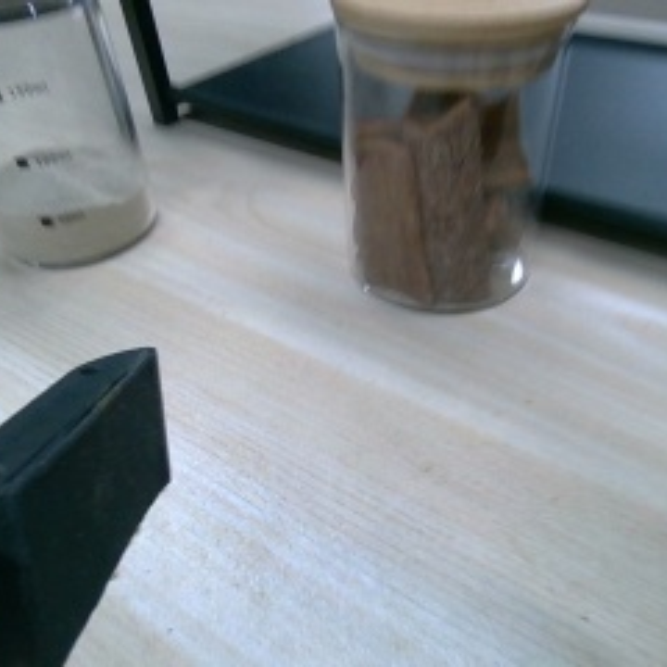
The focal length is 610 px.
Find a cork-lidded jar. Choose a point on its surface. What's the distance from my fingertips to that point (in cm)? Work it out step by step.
Where the fingertips would meet: at (416, 369), depth ≈ 11.2 cm
Cork-lidded jar: at (448, 62), depth ≈ 14.3 cm
Forward = object depth - fingertip depth = 14.3 - 11.2 = 3.1 cm
Right of the fingertips ≈ 1.0 cm
Down from the fingertips ≈ -7.1 cm
Distance = √(forward² + right² + down²) = √(3.1² + 1.0² + (-7.1)²) = 7.8 cm
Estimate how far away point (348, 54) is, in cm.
15.8
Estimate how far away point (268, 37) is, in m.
0.428
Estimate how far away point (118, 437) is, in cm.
7.7
